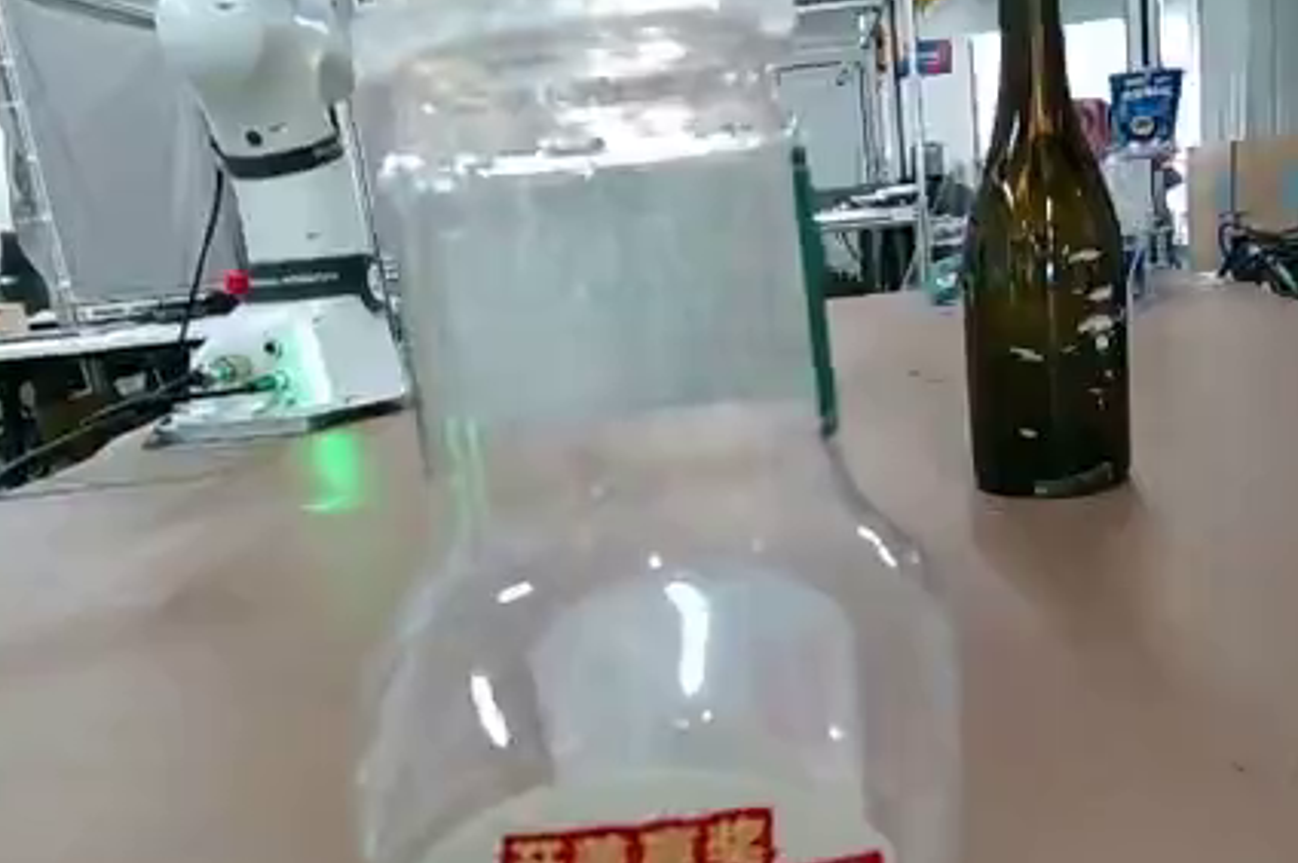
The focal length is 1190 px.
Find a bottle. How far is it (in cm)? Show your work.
Position in the image: (1042, 252)
Edge pixels: (977, 200), (1108, 197)
Size in the image = √((1108 − 977)² + (200 − 197)²) = 131 px
True size ≈ 6.6 cm
Distance = focal length × true size / size in the image = 1190 × 6.6 / 131 = 60.0 cm
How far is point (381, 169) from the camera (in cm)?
10.3
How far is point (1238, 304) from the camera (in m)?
1.290
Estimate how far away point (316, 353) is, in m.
1.075
